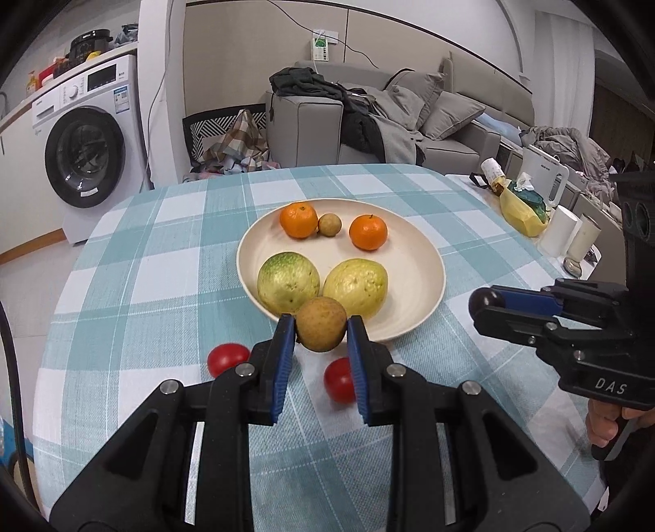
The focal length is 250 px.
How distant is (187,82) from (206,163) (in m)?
0.55

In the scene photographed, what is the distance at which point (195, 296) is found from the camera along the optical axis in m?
0.21

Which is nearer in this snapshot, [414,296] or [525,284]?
[414,296]

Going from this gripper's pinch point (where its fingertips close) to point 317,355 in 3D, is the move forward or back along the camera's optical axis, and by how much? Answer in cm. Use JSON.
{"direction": "forward", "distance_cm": 4.7}

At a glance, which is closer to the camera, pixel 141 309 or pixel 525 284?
pixel 141 309

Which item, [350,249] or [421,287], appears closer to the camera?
[421,287]

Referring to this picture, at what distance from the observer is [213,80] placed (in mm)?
1125

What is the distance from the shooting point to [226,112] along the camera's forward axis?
49.25 inches

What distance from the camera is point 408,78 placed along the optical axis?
3.670 ft

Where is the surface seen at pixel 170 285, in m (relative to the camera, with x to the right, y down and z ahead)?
(-0.147, 0.029, 0.216)

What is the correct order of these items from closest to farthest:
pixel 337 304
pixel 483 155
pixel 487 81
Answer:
pixel 337 304
pixel 483 155
pixel 487 81

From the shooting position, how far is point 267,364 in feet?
0.28

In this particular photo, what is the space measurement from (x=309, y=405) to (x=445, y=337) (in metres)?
0.13

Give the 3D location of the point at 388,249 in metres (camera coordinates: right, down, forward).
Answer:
(0.075, -0.008, 0.273)

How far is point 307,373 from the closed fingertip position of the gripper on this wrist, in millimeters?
61

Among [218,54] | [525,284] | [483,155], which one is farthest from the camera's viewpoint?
[483,155]

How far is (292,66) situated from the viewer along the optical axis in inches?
47.87

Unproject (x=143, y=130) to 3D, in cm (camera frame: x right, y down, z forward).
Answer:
(-74.8, -53.5, 77.2)

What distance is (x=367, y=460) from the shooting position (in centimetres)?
11.7

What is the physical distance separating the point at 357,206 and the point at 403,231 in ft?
0.21

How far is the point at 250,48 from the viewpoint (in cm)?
106.3

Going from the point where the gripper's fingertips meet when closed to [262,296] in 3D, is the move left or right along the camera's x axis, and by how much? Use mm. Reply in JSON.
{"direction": "left", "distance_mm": 41}

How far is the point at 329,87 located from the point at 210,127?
2.684 feet

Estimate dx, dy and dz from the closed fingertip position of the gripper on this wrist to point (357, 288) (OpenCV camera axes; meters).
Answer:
(0.026, -0.013, 0.040)

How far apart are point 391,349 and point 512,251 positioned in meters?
0.28

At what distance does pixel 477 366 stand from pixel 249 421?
0.626 ft

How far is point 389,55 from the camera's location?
4.259 ft
